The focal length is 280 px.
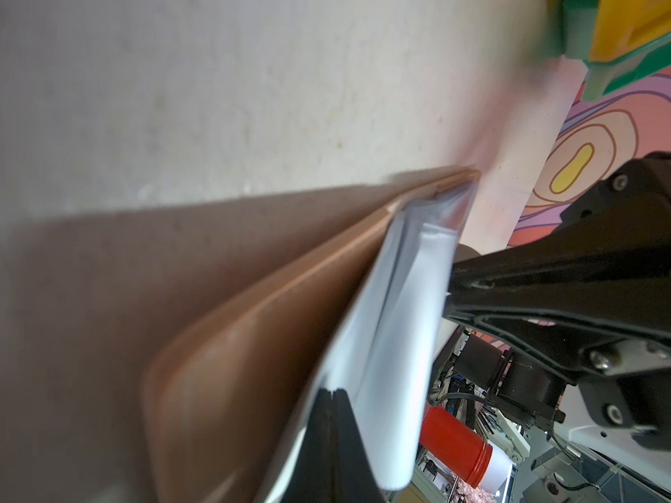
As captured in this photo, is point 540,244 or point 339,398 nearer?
point 339,398

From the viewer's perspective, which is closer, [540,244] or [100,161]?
[100,161]

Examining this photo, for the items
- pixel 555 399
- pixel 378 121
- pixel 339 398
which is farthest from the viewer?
pixel 555 399

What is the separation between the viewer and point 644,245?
0.10m

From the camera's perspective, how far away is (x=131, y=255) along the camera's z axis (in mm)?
34

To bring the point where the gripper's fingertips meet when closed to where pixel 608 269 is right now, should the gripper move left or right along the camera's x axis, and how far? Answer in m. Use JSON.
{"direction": "right", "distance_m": 0.106}

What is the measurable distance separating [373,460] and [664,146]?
0.69 metres

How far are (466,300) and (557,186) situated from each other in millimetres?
631

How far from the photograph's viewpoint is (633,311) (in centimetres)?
9.1

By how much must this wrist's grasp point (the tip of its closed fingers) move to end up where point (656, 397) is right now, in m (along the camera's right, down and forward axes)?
(0.127, 0.003, 0.018)

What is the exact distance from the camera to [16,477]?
3.5cm

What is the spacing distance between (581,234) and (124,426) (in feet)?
0.47

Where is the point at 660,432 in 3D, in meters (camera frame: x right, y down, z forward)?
(0.125, 0.065, 0.112)

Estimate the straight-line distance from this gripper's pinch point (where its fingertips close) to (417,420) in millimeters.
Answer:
37

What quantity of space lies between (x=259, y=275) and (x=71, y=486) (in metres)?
0.04

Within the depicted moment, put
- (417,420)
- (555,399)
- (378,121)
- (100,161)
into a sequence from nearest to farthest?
(100,161) → (378,121) → (417,420) → (555,399)

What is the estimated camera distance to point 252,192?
4.4 cm

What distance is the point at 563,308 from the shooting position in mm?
97

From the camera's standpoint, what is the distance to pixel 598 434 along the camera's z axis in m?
0.32

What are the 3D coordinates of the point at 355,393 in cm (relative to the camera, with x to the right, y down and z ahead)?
(0.7, 4.6, 9.9)

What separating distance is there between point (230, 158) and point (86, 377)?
3.3cm

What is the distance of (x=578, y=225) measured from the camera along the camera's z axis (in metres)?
0.11

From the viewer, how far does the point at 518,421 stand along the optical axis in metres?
0.38

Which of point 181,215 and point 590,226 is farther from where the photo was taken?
point 590,226

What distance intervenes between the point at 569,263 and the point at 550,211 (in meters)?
0.61

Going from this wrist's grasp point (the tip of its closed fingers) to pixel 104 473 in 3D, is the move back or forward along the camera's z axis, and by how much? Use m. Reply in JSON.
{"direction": "back", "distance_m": 0.050}

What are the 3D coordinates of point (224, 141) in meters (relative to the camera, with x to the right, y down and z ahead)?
(-0.015, -0.014, 0.037)
